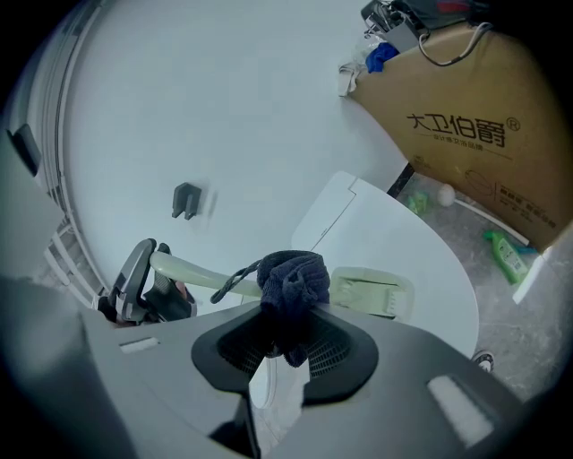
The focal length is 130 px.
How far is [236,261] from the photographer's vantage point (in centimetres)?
90.1

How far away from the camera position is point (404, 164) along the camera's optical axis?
597 mm

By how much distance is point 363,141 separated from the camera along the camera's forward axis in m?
0.53

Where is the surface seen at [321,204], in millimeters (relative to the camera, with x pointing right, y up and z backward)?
(146, 115, -546)

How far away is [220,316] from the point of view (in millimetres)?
70

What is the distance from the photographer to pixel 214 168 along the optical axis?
56.2 cm

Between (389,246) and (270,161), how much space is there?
56.2 cm

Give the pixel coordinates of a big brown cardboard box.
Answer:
[475, 134]

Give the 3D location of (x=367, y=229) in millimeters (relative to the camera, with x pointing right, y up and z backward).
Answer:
(209, 9, -320)

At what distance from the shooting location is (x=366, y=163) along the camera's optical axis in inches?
23.50

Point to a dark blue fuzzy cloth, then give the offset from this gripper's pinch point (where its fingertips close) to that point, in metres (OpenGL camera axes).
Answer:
(293,279), offset (0.012, 0.019, 0.010)

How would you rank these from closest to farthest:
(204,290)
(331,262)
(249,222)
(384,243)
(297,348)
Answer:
(297,348)
(384,243)
(331,262)
(249,222)
(204,290)

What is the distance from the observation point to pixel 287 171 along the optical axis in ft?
1.99

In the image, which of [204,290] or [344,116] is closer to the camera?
[344,116]

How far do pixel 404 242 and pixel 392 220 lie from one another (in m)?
0.06

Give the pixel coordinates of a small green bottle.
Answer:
[506,250]

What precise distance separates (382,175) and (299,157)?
0.48 m

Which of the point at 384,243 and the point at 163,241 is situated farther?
the point at 163,241

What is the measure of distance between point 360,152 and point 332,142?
157mm

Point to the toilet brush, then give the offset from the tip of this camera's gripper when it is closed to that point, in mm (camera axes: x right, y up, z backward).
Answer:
(362,290), offset (130, -42, -87)

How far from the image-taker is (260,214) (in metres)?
0.72
